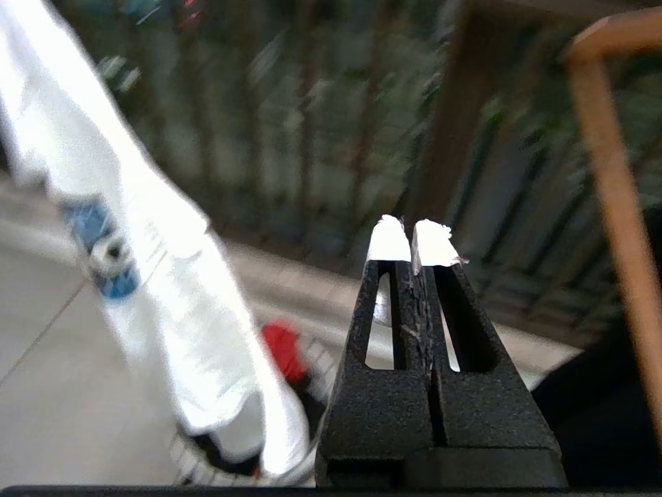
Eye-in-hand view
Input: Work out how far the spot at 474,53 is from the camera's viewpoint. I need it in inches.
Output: about 28.0in
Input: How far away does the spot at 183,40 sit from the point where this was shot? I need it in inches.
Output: about 35.7in
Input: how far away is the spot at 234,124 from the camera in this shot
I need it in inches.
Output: about 40.7in
